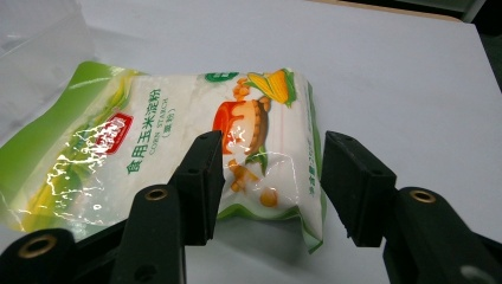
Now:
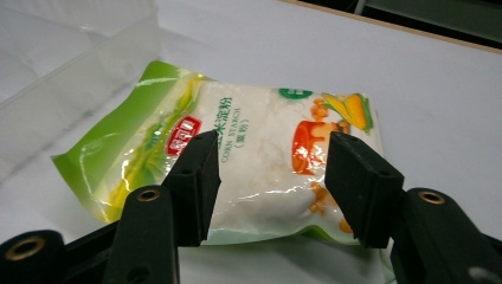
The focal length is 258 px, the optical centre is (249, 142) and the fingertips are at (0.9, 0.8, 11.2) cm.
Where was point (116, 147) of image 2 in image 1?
[38, 153]
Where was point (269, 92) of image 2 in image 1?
[195, 79]
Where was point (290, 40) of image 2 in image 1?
[231, 26]
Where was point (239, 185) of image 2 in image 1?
[162, 174]
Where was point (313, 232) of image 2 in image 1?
[239, 211]
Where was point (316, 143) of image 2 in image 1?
[236, 122]
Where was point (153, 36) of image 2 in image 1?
[82, 35]
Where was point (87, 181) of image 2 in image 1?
[1, 192]
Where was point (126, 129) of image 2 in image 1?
[51, 134]
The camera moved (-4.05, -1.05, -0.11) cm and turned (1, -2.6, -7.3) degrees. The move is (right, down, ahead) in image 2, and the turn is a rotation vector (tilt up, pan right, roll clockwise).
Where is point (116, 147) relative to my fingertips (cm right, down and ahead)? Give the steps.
Same point in image 1: (38, 153)
Lens distortion: small
Without the rotation = (38, 153) rotated by (-1, 2.6, 7.3) degrees = (57, 132)
Parallax in x = 57 − 116 = -59 px
Pixels from centre = 57 − 249 = -192 px
Depth = (focal length × move right − pixels from centre × move ahead) / parallax = (258 × (-4.05) − (-192) × (-0.11)) / (-59) = (-1044.9 − 21.12) / (-59) = -1066.02 / (-59) = 18.1 cm
Right of the camera = (x − centre x) × depth / focal length = (116 − 249) × 18.1 / 258 = -9.3 cm
Down from the camera = (y − centre y) × depth / focal length = (147 − 142) × 18.1 / 258 = 0.4 cm
Offset = (right, down, depth) − fingertips = (-9.3, 0.4, 18.1) − (0.9, 0.8, 11.2) = (-10.2, -0.4, 6.9) cm
Between the fingers? no
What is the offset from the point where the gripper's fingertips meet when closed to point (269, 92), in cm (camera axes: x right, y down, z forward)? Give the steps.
Same point in image 1: (195, 79)
Lens distortion: small
Without the rotation = (195, 79) rotated by (-1, 2.6, 7.3) degrees = (215, 79)
Parallax in x = 215 − 269 = -54 px
Pixels from centre = 215 − 249 = -34 px
Depth = (focal length × move right − pixels from centre × move ahead) / parallax = (258 × (-4.05) − (-34) × (-0.11)) / (-54) = (-1044.9 − 3.74) / (-54) = -1048.64 / (-54) = 19.4 cm
Right of the camera = (x − centre x) × depth / focal length = (269 − 249) × 19.4 / 258 = 1.5 cm
Down from the camera = (y − centre y) × depth / focal length = (92 − 142) × 19.4 / 258 = -3.8 cm
Offset = (right, down, depth) − fingertips = (1.5, -3.8, 19.4) − (0.9, 0.8, 11.2) = (0.6, -4.6, 8.2) cm
Between the fingers? no
